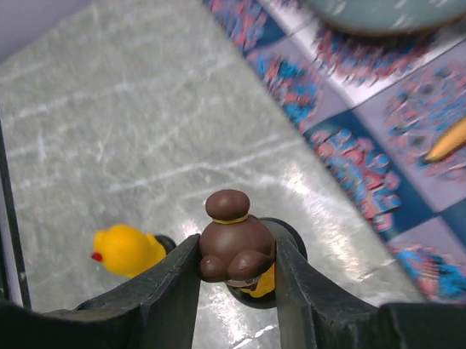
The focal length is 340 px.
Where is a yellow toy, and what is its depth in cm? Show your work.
Location: (126, 251)
Edges: (119, 275), (136, 229)
Size in pixels = √((136 − 119)² + (275 − 229)²) = 49 px
Real size ≈ 3.8 cm
Distance from the camera = focal length × real size ÷ size in pixels = 340 × 3.8 ÷ 49 = 26.4 cm
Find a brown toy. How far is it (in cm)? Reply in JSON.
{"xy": [238, 246], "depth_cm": 12.8}
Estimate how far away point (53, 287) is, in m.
0.33
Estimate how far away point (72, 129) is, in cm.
39.6
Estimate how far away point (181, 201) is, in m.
0.32
